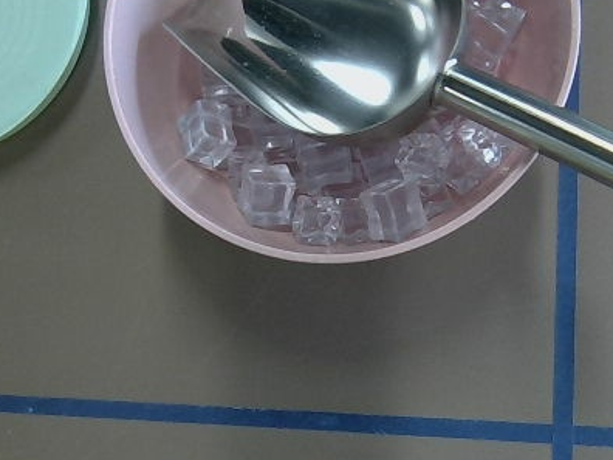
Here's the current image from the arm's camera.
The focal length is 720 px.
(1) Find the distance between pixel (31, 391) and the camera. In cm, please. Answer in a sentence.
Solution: Pixel (31, 391) sits about 40.4 cm away.
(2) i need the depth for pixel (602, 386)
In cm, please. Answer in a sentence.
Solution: It's about 35.6 cm away.
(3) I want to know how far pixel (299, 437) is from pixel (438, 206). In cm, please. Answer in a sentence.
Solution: My estimate is 14.5 cm.
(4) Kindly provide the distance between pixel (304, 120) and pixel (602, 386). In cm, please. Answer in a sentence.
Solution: It comes to 20.5 cm.
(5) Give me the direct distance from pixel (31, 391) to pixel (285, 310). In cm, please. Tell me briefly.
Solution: 15.1 cm
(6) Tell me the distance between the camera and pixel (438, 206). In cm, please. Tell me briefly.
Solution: Roughly 33.0 cm.
